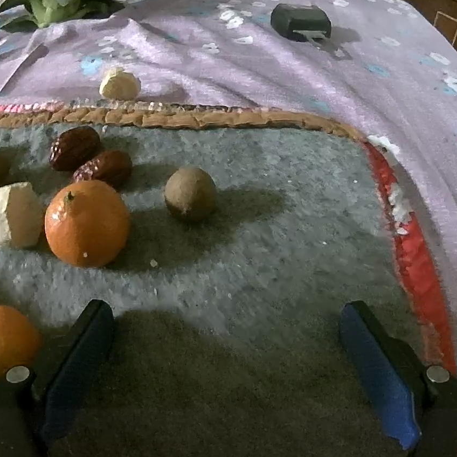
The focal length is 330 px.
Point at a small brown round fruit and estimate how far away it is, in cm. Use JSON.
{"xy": [190, 191], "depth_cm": 13.1}
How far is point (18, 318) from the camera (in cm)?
9.7
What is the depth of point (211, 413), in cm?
9.8
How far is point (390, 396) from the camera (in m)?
0.068
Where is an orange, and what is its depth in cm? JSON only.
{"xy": [85, 217], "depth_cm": 11.2}
